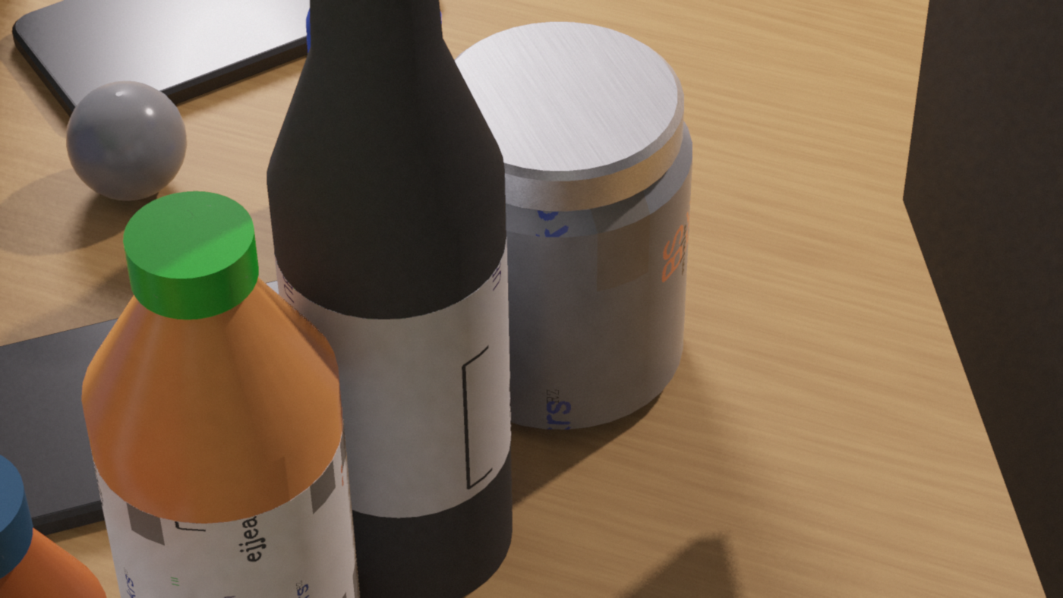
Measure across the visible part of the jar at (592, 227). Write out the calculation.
True size ~ 11.9 cm
Endpoints: (561, 22), (622, 416)
Size in pixels = sqrt((622 - 561)**2 + (416 - 22)**2) = 399 px
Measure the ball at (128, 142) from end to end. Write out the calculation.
True size ~ 3.9 cm
Endpoints: (83, 98), (169, 183)
Size in pixels = sqrt((169 - 83)**2 + (183 - 98)**2) = 121 px
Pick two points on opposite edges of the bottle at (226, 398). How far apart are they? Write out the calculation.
True size ~ 6.2 cm
Endpoints: (83, 412), (339, 388)
Size in pixels = sqrt((339 - 83)**2 + (412 - 388)**2) = 257 px
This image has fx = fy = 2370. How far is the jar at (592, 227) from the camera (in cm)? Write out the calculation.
Depth = focal length * true size / size in pixels = 2370 * 11.9 / 399 = 70.7 cm
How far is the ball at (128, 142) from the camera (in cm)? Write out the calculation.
Depth = focal length * true size / size in pixels = 2370 * 3.9 / 121 = 76.4 cm
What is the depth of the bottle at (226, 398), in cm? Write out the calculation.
Depth = focal length * true size / size in pixels = 2370 * 6.2 / 257 = 57.2 cm
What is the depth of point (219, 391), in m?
0.551
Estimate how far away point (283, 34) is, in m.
0.849
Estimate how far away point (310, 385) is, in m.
0.567
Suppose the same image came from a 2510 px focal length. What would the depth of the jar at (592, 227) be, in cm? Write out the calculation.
Depth = focal length * true size / size in pixels = 2510 * 11.9 / 399 = 74.9 cm
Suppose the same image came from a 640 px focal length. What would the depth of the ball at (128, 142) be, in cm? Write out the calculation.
Depth = focal length * true size / size in pixels = 640 * 3.9 / 121 = 20.6 cm
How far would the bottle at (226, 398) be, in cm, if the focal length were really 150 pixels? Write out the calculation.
Depth = focal length * true size / size in pixels = 150 * 6.2 / 257 = 3.6 cm
